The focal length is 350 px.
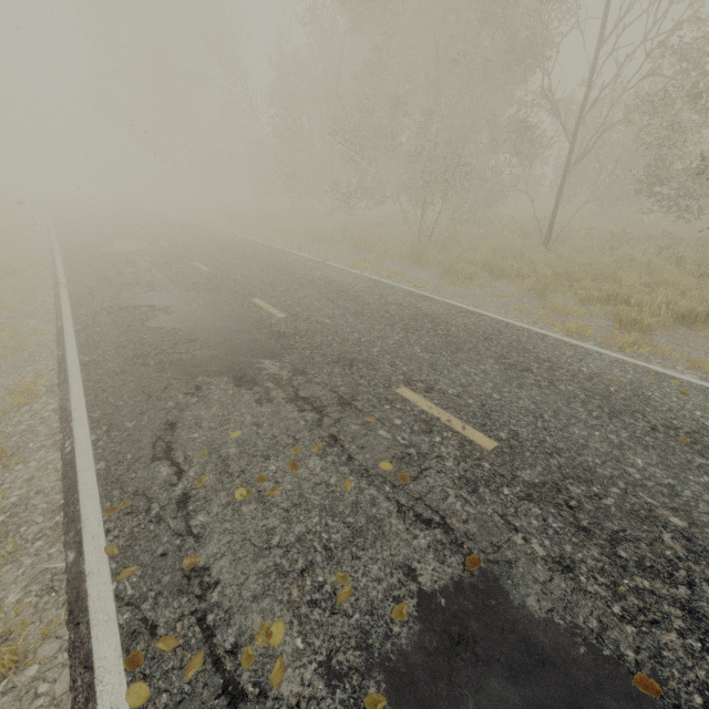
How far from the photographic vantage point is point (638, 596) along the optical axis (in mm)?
2537

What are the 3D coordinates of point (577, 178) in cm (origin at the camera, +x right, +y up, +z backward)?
(1355, 1066, -2152)

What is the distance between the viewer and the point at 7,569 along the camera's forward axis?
309 cm

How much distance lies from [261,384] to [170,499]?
1.98m

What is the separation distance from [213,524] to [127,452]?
166cm

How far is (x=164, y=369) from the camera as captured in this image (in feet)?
18.7

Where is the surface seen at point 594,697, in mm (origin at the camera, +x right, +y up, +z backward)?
(1405, -2008, -2076)

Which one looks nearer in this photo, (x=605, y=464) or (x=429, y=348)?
(x=605, y=464)

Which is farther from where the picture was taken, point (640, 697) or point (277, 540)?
point (277, 540)

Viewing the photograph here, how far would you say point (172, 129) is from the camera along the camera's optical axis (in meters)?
29.0

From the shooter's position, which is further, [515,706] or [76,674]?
[76,674]

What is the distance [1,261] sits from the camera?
45.0 feet

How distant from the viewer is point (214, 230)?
18422 millimetres

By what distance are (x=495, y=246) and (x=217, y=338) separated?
1072 centimetres

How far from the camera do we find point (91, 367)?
19.5 ft

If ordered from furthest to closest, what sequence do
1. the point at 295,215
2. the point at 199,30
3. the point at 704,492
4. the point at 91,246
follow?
1. the point at 199,30
2. the point at 295,215
3. the point at 91,246
4. the point at 704,492

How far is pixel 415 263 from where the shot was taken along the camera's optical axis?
40.1 ft

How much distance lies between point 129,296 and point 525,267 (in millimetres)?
11030

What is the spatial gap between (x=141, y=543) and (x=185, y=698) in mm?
1319

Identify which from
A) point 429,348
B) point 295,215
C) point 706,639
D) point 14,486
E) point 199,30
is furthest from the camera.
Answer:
point 199,30

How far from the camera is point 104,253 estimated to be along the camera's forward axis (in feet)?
45.2

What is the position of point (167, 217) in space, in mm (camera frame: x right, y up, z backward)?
(-12555, 9202, -23844)
